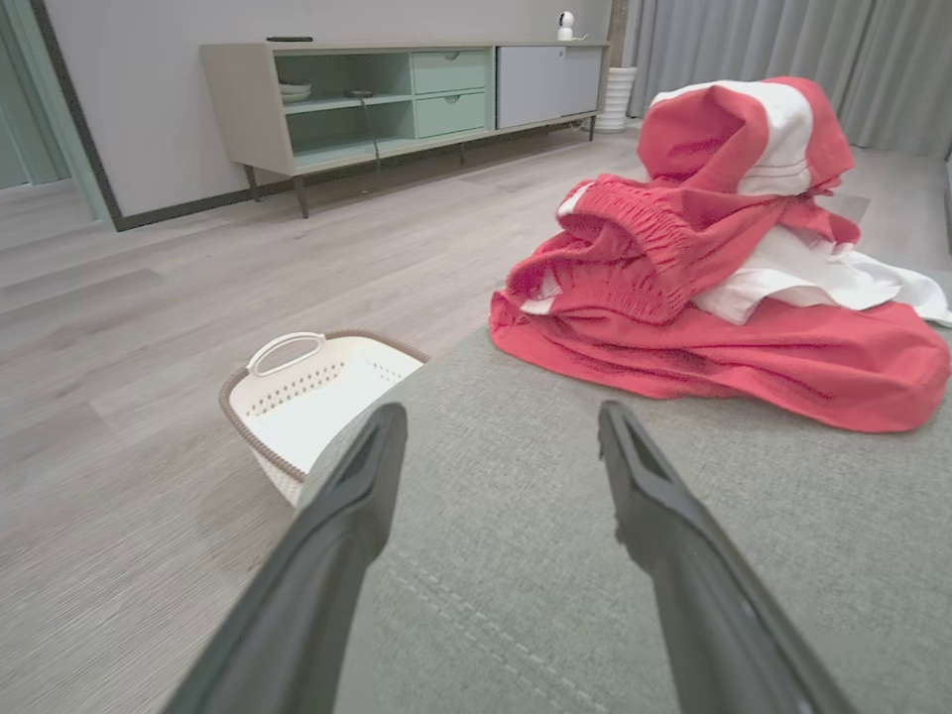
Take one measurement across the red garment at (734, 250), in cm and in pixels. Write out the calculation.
Actual size ~ 16.4 cm
Edges: (711, 395), (762, 82)
Size in the image = sqrt((762 - 711)**2 + (395 - 82)**2) = 317 px
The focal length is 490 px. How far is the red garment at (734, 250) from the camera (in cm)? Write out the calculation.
Distance = focal length * actual size / size in the image = 490 * 16.4 / 317 = 25.4 cm
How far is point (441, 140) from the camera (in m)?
1.91
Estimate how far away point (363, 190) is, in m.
1.91
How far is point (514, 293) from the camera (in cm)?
31.1
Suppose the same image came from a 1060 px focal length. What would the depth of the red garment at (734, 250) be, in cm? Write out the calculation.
Distance = focal length * actual size / size in the image = 1060 * 16.4 / 317 = 54.8 cm
